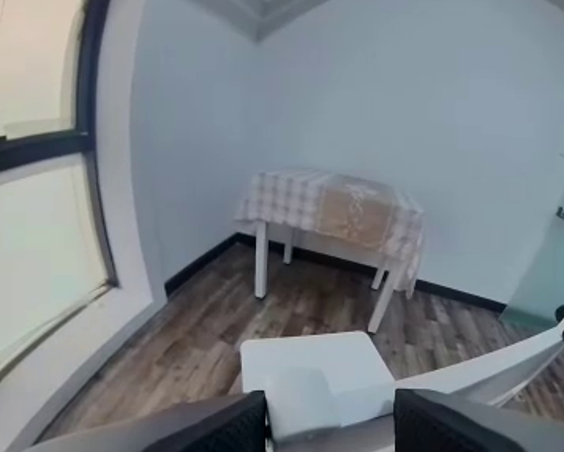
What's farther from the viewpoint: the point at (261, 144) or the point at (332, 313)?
the point at (261, 144)
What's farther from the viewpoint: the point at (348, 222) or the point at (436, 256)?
the point at (436, 256)
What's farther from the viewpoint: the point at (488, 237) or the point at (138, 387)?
the point at (488, 237)
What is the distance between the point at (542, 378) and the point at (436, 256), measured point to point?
1.21 m
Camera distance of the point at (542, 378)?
0.78 m
